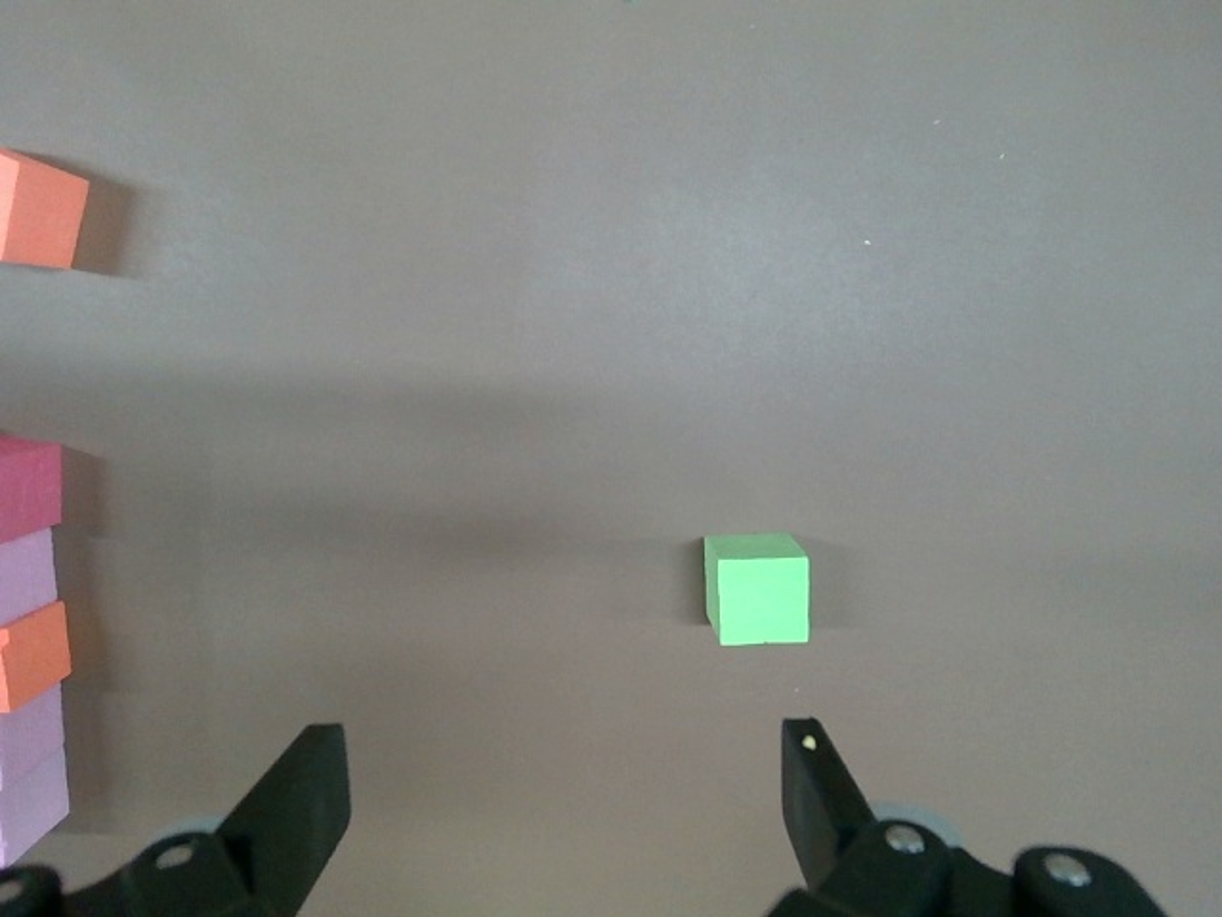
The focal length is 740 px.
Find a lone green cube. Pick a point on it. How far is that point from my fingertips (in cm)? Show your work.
Where the fingertips would meet: pixel (566, 730), depth ≈ 16.4 cm
Lone green cube: pixel (758, 589), depth ≈ 48.3 cm
Ahead = object depth − fingertip depth = 48.3 − 16.4 = 31.9 cm
Right of the fingertips ≈ 10.4 cm
Down from the fingertips ≈ 2.4 cm
Total distance = √(ahead² + right² + down²) = √(31.9² + 10.4² + 2.4²) = 33.6 cm
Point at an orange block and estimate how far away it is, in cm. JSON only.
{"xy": [39, 205], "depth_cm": 46.0}
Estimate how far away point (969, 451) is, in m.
0.53
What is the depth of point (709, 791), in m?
0.57
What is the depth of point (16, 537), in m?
0.50
